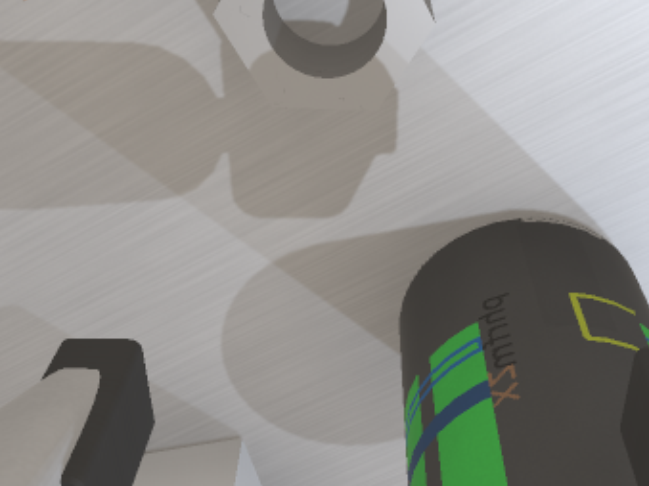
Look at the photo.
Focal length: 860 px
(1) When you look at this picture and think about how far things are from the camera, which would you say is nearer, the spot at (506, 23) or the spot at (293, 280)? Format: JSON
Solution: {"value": "spot at (506, 23)"}
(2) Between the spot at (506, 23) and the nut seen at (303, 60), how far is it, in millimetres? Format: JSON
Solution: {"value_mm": 47}
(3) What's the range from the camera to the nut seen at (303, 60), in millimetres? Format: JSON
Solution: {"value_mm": 187}
